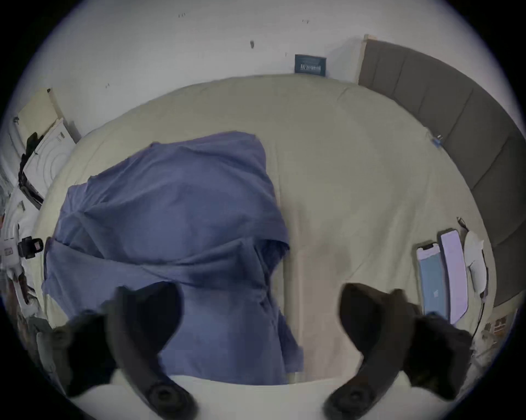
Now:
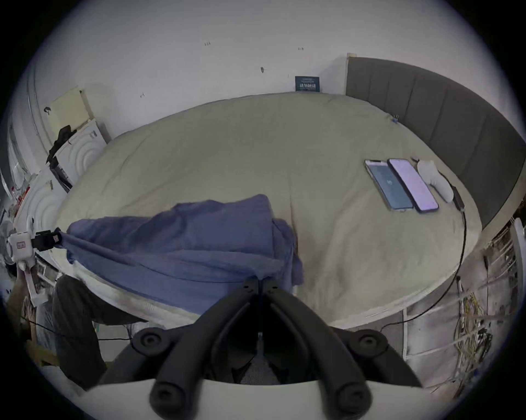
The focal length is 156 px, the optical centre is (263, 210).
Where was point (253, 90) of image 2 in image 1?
[239, 71]
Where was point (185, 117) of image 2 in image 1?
[146, 113]
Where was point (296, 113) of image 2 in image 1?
[300, 111]
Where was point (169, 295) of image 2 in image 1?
out of view
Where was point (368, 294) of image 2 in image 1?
out of view
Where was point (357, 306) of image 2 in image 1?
out of view
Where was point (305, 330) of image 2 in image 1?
on the gripper
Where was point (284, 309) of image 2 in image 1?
on the gripper
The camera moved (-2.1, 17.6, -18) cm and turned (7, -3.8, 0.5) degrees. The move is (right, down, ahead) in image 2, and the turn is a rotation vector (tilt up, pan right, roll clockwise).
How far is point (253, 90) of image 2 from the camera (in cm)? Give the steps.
Match in image 1: (239, 71)
Lens distortion: too large to triangulate
Estimated depth ≈ 88.0 cm
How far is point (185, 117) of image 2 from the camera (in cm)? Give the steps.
Match in image 1: (146, 113)
Lens distortion: too large to triangulate
Estimated depth ≈ 68.2 cm
